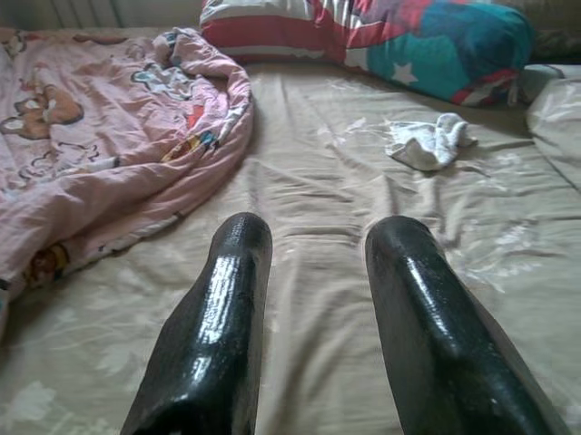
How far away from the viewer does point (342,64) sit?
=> 38.1 in.
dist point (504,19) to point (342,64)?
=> 14.9 in.
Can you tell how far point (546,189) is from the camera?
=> 25.0 in.
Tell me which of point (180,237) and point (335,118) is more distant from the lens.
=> Point (335,118).
